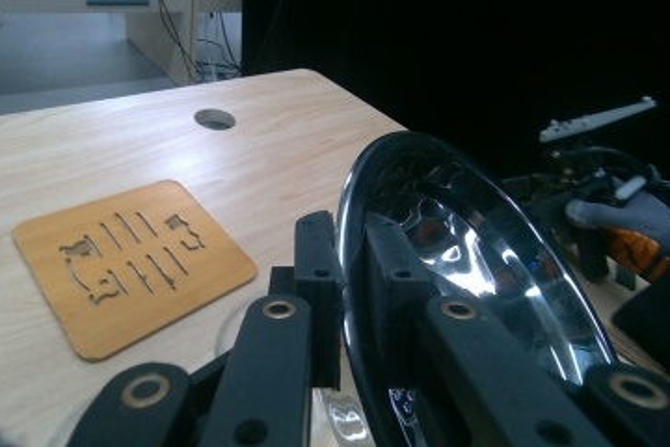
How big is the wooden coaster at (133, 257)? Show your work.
True size ≈ 13.9 cm
Opposite edges: (48, 299), (207, 214)
Size in the image = sqrt((207 - 48)^2 + (299 - 214)^2) = 180 px
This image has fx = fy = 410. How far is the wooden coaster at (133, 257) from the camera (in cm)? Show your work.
Distance from the camera = focal length * true size / size in the image = 410 * 13.9 / 180 = 31.7 cm
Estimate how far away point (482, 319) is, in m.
0.069
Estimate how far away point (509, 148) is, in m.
1.183
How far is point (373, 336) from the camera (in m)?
0.085
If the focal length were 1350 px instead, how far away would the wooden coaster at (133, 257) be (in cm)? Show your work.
Distance from the camera = focal length * true size / size in the image = 1350 * 13.9 / 180 = 104.2 cm
